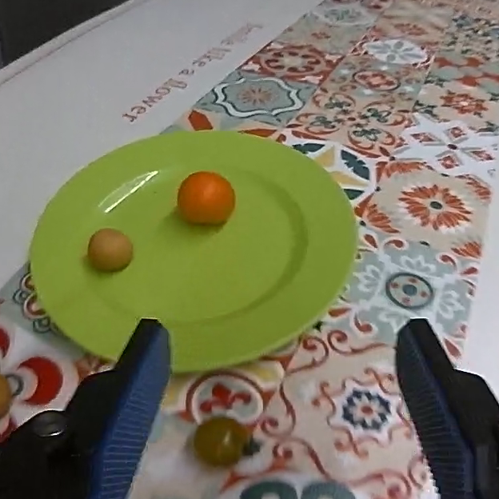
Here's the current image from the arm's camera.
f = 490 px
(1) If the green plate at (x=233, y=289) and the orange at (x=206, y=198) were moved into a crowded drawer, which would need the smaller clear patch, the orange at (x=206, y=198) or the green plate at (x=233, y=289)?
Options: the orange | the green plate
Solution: the orange
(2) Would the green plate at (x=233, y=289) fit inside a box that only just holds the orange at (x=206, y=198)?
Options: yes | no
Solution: no
